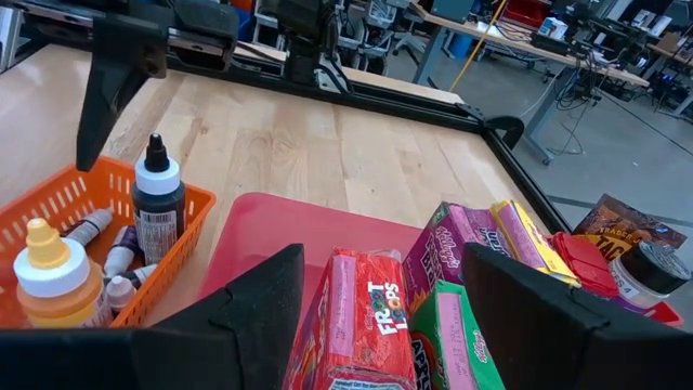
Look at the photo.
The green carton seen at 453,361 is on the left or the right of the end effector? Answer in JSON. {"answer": "right"}
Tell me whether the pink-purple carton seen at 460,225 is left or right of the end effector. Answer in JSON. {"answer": "right"}
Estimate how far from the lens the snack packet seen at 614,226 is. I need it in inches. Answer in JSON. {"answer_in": 13.6}
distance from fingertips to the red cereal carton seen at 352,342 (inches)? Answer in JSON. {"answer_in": 2.6}
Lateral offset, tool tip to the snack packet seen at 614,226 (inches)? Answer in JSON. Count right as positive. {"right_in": 10.0}
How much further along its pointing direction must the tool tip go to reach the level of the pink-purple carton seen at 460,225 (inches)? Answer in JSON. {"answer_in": 4.9}
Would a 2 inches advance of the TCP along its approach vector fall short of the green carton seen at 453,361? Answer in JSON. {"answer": false}
